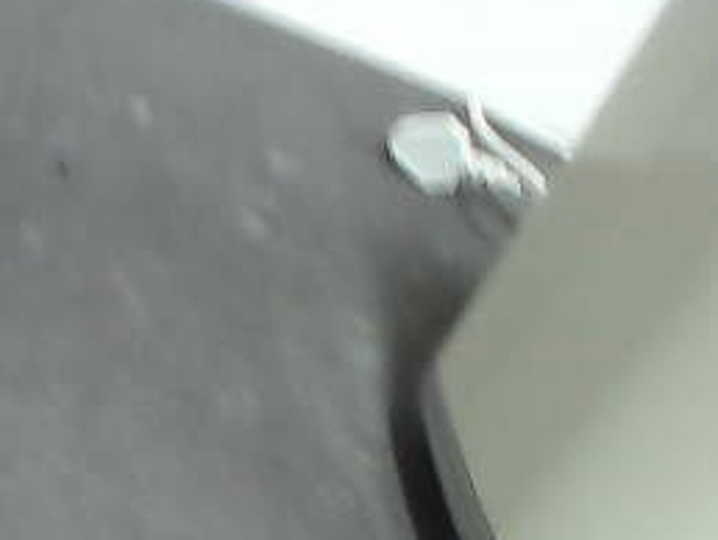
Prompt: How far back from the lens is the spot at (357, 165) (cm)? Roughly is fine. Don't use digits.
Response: Sixty-one centimetres

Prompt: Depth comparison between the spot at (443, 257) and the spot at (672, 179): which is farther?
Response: The spot at (443, 257)

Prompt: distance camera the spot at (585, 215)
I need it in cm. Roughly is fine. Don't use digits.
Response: Thirty-five centimetres

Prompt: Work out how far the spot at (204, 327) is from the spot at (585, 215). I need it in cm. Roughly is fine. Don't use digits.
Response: Fourteen centimetres

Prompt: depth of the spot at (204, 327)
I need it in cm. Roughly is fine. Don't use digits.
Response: Forty-two centimetres

